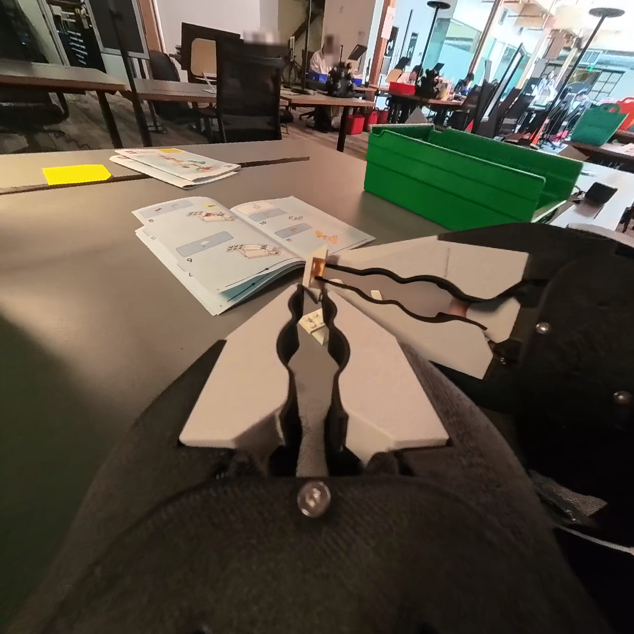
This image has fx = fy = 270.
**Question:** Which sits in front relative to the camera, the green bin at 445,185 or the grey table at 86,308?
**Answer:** the grey table

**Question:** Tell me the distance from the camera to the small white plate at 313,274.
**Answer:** 6.0 inches

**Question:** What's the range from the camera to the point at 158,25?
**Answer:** 183.0 inches

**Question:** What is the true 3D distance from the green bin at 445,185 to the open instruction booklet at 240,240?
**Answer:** 12.7 inches

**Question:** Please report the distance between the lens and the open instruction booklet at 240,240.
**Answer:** 11.0 inches

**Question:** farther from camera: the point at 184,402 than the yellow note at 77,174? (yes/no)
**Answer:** no

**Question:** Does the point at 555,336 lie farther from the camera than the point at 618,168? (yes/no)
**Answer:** no

